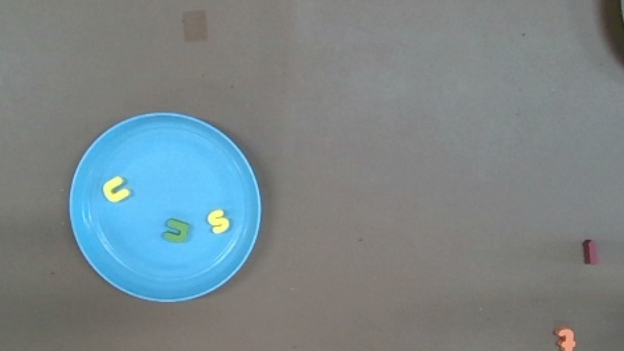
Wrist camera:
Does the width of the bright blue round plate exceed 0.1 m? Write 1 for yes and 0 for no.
1
